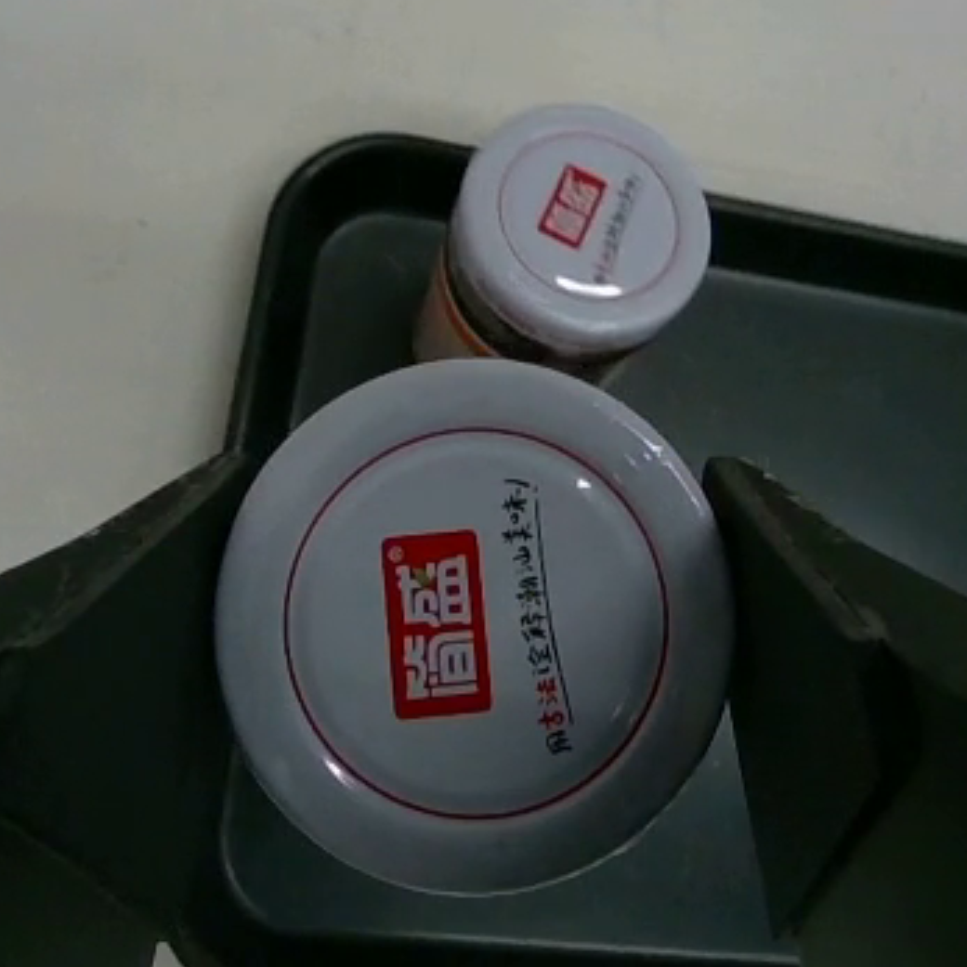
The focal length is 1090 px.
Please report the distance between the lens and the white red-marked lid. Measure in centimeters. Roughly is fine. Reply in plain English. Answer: Looks like 12 cm.
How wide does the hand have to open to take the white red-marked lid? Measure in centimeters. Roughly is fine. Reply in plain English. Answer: That'd be about 6 cm.
